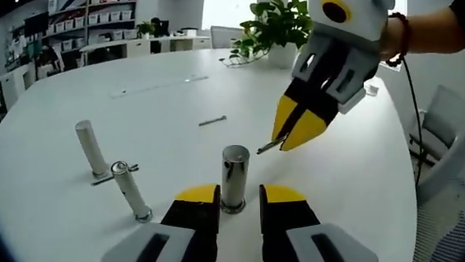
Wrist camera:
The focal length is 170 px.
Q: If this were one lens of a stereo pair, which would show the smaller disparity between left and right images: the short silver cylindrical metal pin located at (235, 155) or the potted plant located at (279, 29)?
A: the potted plant
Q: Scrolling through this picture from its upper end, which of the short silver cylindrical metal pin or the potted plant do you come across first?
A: the potted plant
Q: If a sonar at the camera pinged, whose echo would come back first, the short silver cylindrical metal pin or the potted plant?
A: the short silver cylindrical metal pin
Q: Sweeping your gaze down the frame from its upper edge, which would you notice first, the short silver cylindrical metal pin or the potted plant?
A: the potted plant
